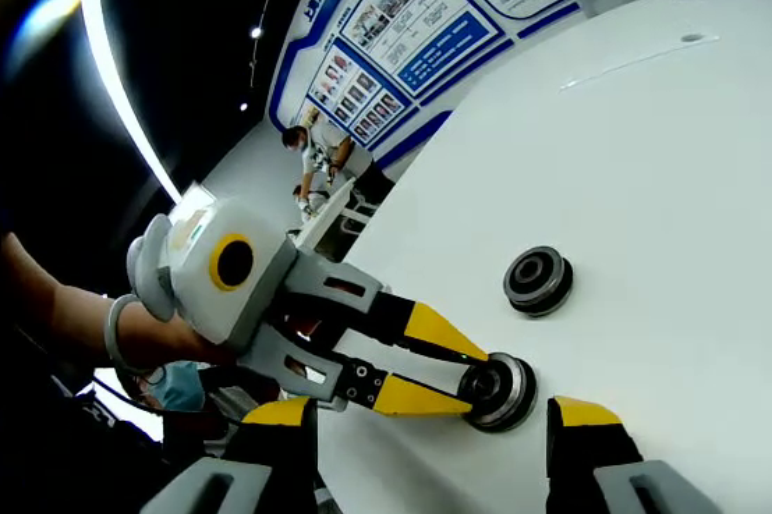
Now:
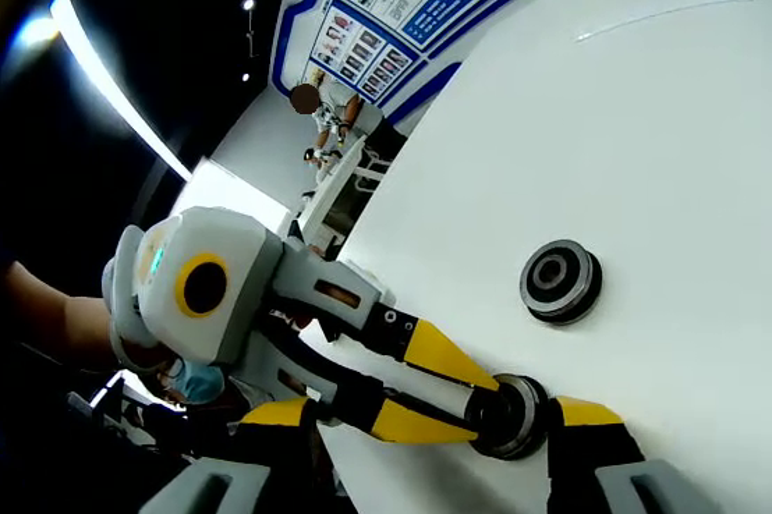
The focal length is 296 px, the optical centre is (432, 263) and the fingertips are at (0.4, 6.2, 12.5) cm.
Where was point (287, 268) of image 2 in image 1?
[300, 269]
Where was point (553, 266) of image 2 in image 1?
[532, 266]
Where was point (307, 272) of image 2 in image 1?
[317, 271]
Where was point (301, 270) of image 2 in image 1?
[312, 270]
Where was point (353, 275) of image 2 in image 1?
[358, 272]
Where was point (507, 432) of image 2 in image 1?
[496, 401]
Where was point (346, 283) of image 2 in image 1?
[352, 278]
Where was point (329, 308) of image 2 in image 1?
[338, 298]
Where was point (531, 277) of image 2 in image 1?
[513, 275]
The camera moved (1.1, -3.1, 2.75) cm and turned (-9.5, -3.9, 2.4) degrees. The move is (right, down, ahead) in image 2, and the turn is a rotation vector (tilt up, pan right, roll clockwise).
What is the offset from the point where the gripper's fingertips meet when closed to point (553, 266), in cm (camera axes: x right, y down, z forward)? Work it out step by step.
Match in image 1: (532, 266)
Lens distortion: small
Without the rotation = (532, 266) rotated by (9.5, 3.9, -2.4) degrees = (556, 211)
Shift in y = 211 − 266 = -55 px
Pixels from centre = 211 − 263 = -52 px
Depth = (focal length × move down − pixels from centre × move ahead) / shift = (296 × (-3.1) − (-52) × 2.75) / (-55) = (-917.6 − (-143)) / (-55) = -774.6 / (-55) = 14.1 cm
Right of the camera ≈ 6.2 cm
Down from the camera ≈ 0.2 cm
Offset = (right, down, depth) − fingertips = (6.2, 0.2, 14.1) − (0.4, 6.2, 12.5) = (5.8, -6.0, 1.6) cm
Would closing now pinch that exact spot? no
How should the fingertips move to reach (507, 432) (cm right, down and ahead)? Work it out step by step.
Match in image 1: (496, 401)
Lens distortion: too large to triangulate
Depth ≈ 11.1 cm
Right of the camera ≈ 3.3 cm
Down from the camera ≈ 7.3 cm
Offset = (right, down, depth) − fingertips = (3.3, 7.3, 11.1) − (0.4, 6.2, 12.5) = (2.9, 1.1, -1.4) cm
Would closing now pinch that exact spot? maybe
